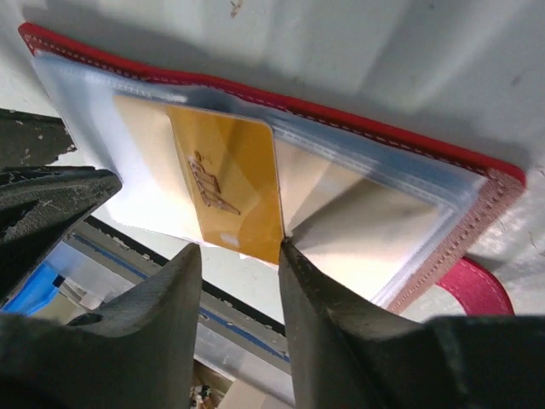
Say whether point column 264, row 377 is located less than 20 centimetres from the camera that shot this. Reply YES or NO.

NO

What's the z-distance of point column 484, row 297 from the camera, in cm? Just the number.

12.5

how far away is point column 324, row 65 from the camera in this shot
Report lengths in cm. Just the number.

8.6

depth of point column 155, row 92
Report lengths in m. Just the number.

0.106

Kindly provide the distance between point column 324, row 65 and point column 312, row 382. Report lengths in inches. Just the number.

2.9

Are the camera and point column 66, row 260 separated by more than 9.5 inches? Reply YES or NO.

YES

